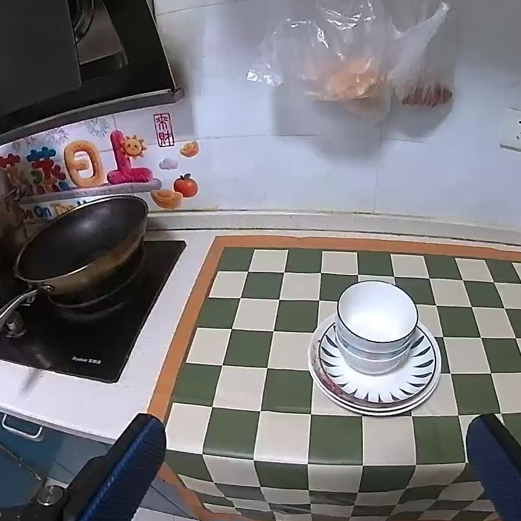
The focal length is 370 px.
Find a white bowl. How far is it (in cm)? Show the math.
Location: (377, 315)
Edges: (339, 298), (410, 334)
Apparent size = √((410 − 339)² + (334 − 298)²) = 80 px
Physical size ≈ 11.5 cm
Depth = focal length × physical size ÷ apparent size = 370 × 11.5 ÷ 80 = 53.2 cm
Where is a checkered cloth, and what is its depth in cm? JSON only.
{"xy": [262, 444], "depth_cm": 51.0}
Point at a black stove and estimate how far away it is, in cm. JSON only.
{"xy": [87, 335], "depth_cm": 65.0}
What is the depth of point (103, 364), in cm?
60.2
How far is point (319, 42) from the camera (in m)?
0.48
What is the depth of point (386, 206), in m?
0.86
